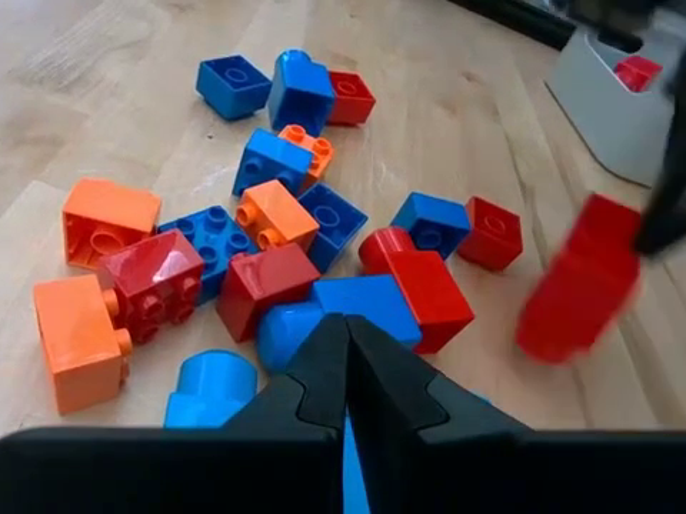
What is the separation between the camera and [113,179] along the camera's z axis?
210mm

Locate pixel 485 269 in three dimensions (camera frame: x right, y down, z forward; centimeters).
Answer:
(8.2, 0.7, 27.9)

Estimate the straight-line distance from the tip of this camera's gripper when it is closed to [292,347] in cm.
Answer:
6.1

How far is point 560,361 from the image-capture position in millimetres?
231

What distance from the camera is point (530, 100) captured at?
488 millimetres

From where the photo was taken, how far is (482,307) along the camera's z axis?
10.11 inches

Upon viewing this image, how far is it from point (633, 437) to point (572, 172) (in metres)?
0.423

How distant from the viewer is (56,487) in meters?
0.033

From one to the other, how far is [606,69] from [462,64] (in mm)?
127

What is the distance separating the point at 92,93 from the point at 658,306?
1.244 feet

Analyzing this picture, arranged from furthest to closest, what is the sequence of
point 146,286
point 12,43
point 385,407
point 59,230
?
point 12,43 → point 59,230 → point 146,286 → point 385,407

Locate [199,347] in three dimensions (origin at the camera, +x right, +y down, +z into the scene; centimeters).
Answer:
(-5.6, 3.5, 17.6)

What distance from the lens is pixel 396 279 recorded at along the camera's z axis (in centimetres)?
20.0

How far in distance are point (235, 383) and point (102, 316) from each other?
4.6cm

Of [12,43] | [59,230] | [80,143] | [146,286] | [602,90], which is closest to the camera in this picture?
[146,286]

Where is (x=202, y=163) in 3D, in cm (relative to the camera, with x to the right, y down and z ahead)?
(-7.5, -5.0, 24.1)

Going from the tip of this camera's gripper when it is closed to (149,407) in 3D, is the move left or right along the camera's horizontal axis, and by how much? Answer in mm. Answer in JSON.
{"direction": "left", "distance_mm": 67}

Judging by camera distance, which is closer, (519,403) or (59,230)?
(59,230)

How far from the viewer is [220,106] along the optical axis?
0.872 ft

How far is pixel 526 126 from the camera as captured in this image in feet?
1.443

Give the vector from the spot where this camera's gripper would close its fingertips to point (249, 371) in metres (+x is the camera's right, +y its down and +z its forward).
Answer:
(-0.031, 0.018, 0.041)

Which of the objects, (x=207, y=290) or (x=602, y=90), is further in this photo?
(x=602, y=90)

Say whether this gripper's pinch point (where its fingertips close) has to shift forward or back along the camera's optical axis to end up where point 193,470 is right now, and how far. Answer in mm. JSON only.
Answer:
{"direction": "back", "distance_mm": 76}

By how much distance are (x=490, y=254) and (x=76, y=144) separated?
22.7 centimetres

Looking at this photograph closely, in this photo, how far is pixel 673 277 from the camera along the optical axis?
0.362 m

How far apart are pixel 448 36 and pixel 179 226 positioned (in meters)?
0.443

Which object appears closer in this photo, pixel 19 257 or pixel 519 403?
pixel 19 257
